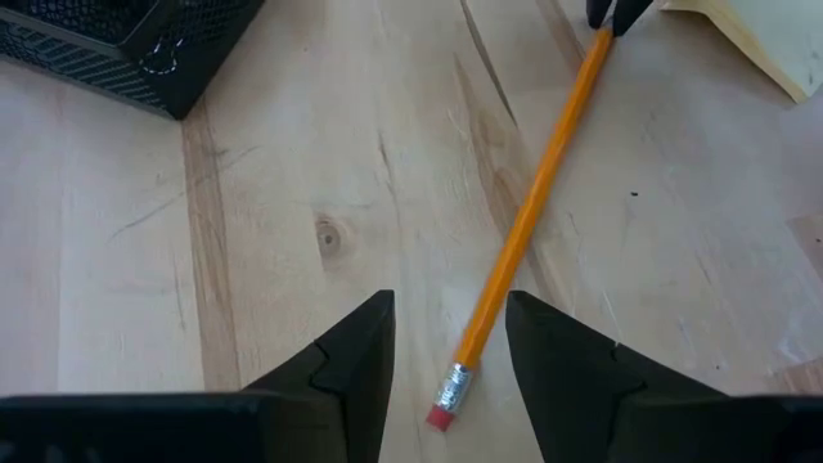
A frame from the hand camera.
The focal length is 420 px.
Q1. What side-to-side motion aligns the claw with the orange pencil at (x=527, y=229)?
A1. 0.031 meters right

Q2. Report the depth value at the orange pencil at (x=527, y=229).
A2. around 0.151 meters

